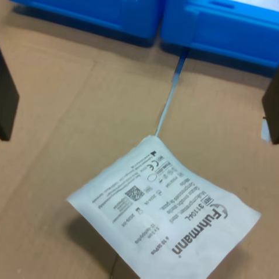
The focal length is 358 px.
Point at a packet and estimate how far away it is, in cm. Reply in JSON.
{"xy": [164, 211], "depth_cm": 19.3}
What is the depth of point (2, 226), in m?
0.214
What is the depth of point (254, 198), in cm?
24.5
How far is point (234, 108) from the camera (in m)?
0.302
